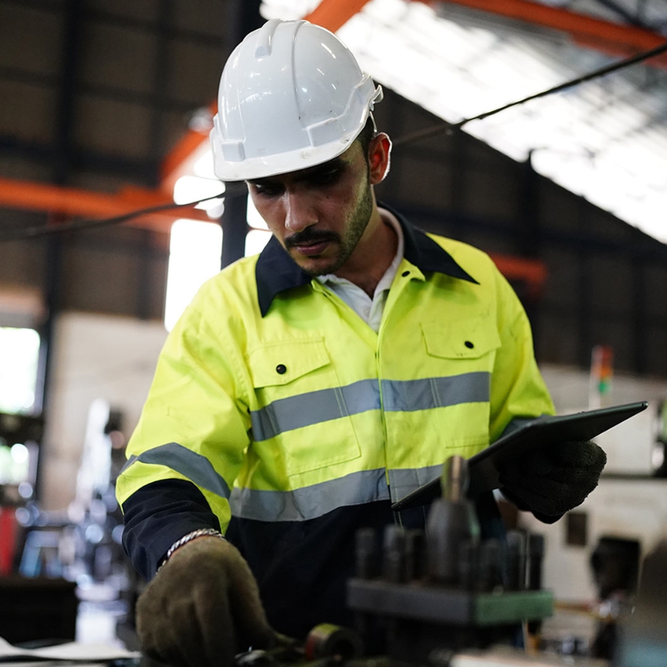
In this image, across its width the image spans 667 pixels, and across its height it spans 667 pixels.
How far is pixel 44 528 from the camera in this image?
7.70m

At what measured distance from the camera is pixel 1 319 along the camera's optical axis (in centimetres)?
951

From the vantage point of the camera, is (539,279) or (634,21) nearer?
(634,21)

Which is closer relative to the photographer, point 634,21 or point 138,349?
point 634,21

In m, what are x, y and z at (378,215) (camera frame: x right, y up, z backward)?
(0.10, 0.25, -1.86)

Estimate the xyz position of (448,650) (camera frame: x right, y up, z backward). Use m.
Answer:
(0.12, -0.32, -0.89)

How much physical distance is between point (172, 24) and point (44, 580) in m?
9.29

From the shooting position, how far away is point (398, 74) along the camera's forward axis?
34.2 feet

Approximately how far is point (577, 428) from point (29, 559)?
27.1 ft

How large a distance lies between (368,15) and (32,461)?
5.89m

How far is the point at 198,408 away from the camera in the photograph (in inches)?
60.0

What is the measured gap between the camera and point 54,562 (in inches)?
339

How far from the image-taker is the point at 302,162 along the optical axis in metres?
1.59

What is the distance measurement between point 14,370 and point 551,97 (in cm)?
641

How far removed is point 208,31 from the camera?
35.3 ft

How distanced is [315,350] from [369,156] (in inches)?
17.5

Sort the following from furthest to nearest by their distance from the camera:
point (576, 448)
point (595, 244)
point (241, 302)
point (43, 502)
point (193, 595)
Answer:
point (595, 244) > point (43, 502) > point (241, 302) > point (576, 448) > point (193, 595)

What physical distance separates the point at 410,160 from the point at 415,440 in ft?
33.8

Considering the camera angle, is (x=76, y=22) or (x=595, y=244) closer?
(x=76, y=22)

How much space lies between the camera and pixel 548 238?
12.2m

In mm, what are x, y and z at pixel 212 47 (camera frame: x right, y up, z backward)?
(-1507, 3562, -10766)

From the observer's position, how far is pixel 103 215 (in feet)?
28.8

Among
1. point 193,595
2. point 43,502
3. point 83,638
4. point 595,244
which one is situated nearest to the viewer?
point 193,595
